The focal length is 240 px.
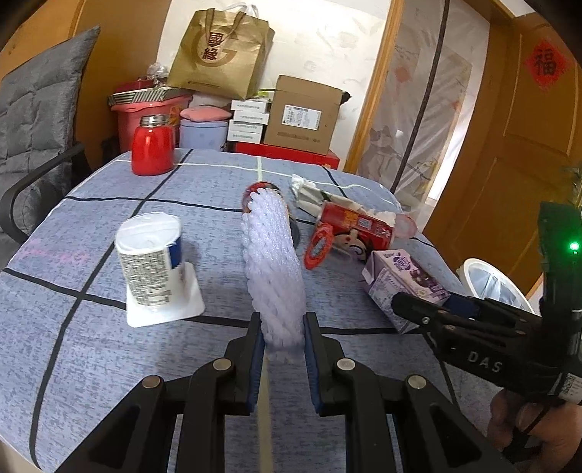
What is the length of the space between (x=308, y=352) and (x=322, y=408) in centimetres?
3.0

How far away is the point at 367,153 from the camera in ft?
4.19

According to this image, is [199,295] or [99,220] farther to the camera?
[99,220]

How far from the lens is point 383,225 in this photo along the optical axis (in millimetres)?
245

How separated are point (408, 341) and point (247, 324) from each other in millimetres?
140

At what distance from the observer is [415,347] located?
0.17m

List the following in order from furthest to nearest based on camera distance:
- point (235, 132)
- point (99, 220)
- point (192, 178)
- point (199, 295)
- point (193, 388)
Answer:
point (235, 132) → point (192, 178) → point (99, 220) → point (199, 295) → point (193, 388)

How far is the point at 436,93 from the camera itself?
40.61 inches

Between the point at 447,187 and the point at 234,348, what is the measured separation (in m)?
1.71

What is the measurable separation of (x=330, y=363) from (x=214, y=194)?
29.1cm

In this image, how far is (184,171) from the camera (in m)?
0.37

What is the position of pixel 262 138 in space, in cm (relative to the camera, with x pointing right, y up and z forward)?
(-10.3, 35.8, 80.5)

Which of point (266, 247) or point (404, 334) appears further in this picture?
point (404, 334)

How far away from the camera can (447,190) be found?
52.57 inches

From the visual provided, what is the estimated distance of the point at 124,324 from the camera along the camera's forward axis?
12.9 cm

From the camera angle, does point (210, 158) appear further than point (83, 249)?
Yes

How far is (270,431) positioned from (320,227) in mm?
187

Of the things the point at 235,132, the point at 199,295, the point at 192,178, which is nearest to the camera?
the point at 199,295

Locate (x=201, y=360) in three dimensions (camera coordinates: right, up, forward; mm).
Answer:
(-57, -77, 126)

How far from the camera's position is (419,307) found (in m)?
0.14

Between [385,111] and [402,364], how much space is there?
1350 mm

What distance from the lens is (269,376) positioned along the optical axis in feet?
0.42

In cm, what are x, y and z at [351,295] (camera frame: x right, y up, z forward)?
(5.7, -5.5, 21.1)
